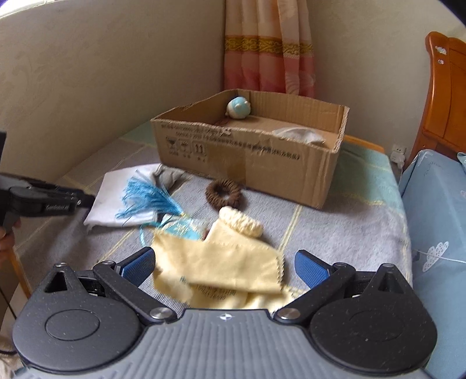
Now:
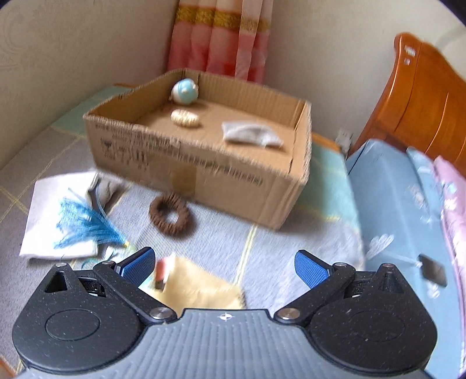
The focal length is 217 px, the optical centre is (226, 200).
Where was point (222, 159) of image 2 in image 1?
[264, 141]
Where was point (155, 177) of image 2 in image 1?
[212, 166]
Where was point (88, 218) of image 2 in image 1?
[151, 192]
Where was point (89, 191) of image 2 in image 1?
[154, 174]
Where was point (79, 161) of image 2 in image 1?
[147, 160]
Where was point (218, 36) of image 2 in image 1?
[265, 61]
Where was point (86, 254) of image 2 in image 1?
[146, 221]
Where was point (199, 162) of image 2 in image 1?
[246, 146]
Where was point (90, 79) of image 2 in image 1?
[154, 102]
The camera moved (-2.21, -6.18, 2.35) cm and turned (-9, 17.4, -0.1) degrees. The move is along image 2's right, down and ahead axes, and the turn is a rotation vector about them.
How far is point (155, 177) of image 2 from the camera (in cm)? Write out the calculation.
Same point in image 1: (212, 166)
Lens distortion: small
With the camera's turn undone = (212, 166) rotated by (9, -17.4, 0.1) degrees = (140, 126)
Parallax in y = 126 - 177 = -51 px
Pixels from centre = 126 - 200 = -74 px
Depth = (focal length * move down - pixels from centre * move ahead) / parallax = (217 * (-6.18) - (-74) * 2.35) / (-51) = (-1341.06 - (-173.9)) / (-51) = -1167.16 / (-51) = 22.9 cm
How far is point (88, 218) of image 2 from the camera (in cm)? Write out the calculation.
Same point in image 1: (151, 192)
Lens distortion: too large to triangulate
Depth by eye ≈ 18.2 cm
